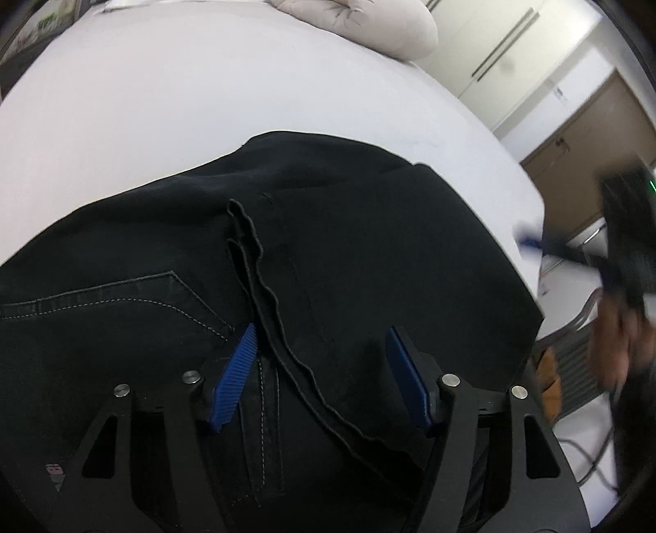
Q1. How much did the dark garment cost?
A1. Can't tell from the photo

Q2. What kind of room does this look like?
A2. A bedroom

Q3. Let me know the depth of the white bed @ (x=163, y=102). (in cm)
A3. 16.6 centimeters

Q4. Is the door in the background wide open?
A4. No, it looks closed

